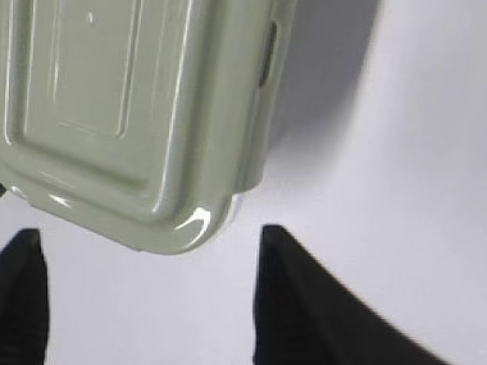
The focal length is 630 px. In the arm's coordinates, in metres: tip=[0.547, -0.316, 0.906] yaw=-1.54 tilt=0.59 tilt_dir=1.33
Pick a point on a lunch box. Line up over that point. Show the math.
Lunch box: pixel (130, 48)
Where the gripper would land: (325, 130)
Gap right in the picture ≈ -0.042 m
Gap up in the picture ≈ 0.032 m
Picture right, in the arm's axes = (cos(yaw), sin(yaw)) = (cos(-1.54), sin(-1.54)) = (0.031, -1.000)
Picture up, in the arm's axes = (-sin(yaw), cos(yaw)) = (1.000, 0.031)
Move = gap right × picture right + gap up × picture up = -0.042 × (0.031, -1.000) + 0.032 × (1.000, 0.031) = (0.031, 0.043) m
New position = tip + move = (0.547, -0.316) + (0.031, 0.043) = (0.578, -0.273) m
Length of the move = √(0.031² + 0.043²) = 0.053 m
Lined up before the move (within 0.02 m)? 0.053 ≥ 0.02, so no
